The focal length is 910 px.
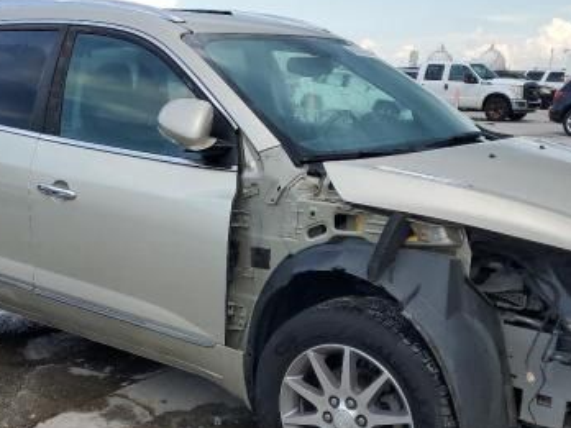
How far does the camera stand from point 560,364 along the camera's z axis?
117 inches

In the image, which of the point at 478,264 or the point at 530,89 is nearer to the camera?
the point at 478,264

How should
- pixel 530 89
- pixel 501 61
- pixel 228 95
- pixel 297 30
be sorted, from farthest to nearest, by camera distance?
pixel 501 61, pixel 530 89, pixel 297 30, pixel 228 95

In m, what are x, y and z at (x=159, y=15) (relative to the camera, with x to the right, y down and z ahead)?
(-0.54, -0.86, 3.99)

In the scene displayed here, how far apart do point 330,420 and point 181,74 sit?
1.52 metres

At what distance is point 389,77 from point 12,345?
2.63 m

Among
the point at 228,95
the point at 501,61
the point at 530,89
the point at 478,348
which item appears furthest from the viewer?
the point at 501,61

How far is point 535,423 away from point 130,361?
2534 mm

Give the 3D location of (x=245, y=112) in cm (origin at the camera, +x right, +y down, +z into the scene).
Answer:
(-16, -39, 357)

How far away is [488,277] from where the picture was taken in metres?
3.20

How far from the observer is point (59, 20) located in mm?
4267

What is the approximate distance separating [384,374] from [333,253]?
464 mm

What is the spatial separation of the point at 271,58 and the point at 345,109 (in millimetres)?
400

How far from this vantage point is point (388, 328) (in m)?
3.08

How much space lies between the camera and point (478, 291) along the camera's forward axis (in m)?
3.08

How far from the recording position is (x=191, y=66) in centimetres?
373

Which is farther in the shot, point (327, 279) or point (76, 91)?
point (76, 91)

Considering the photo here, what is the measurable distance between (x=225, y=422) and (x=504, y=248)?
5.51 ft

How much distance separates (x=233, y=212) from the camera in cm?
349

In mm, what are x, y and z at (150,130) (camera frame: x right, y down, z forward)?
(-565, -348, 3821)

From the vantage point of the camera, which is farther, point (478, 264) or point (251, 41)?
point (251, 41)

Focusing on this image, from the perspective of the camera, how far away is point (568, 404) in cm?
299

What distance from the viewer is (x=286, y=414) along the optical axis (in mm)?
3367
